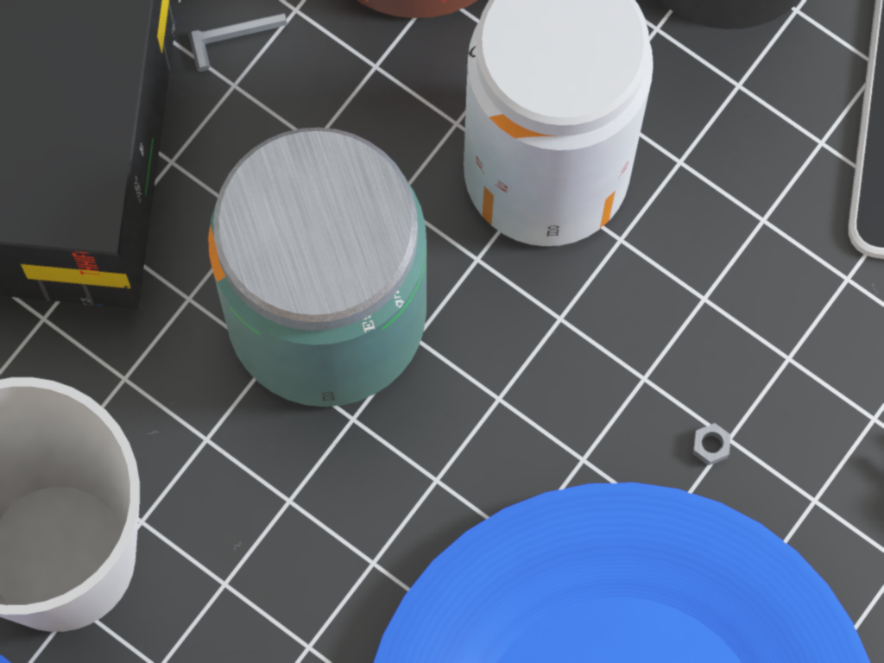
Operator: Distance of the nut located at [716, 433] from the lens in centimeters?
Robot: 105 cm
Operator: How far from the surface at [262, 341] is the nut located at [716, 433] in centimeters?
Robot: 18 cm
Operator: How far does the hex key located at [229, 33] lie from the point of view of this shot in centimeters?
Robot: 109 cm
